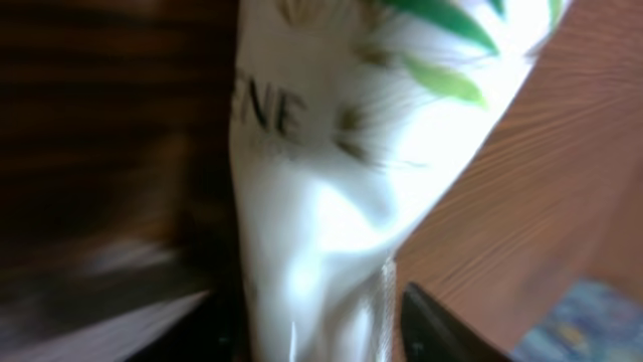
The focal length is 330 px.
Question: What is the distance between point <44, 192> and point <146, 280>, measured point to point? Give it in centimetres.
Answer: Roughly 3.4 cm

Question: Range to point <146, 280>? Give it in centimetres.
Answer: Roughly 8.8 cm

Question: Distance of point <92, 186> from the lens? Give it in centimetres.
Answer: Roughly 7.2 cm

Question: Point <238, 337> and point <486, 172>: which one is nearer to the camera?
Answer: Point <238, 337>

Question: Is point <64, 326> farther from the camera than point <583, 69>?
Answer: Nope

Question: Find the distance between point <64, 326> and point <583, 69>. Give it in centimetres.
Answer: Roughly 29.3 cm

